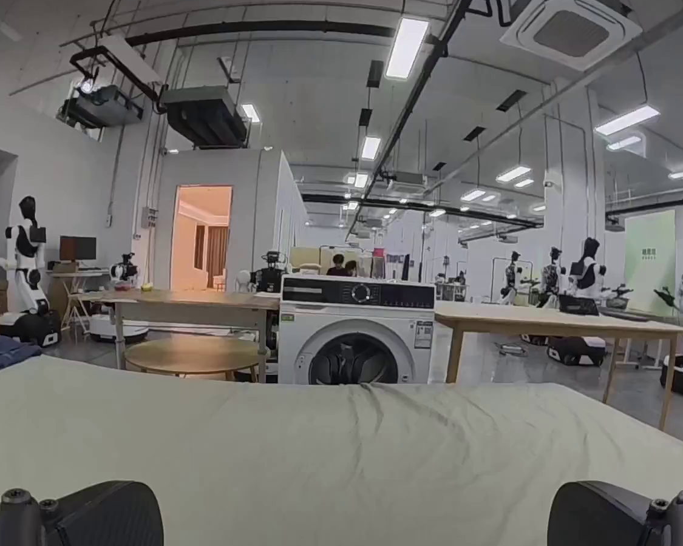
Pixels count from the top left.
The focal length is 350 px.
which is nearer, the point at 468,138 or the point at 642,370 point at 642,370
How far from the camera would you say the point at 482,276 is in meters? 7.26
Is it the point at 116,129 or the point at 198,365 that's closer to the camera? point at 198,365
Estimate the camera's range to the point at 574,168. (in meters) 5.60
Estimate how far from the lens the point at 532,448 is. (in meters) 0.50
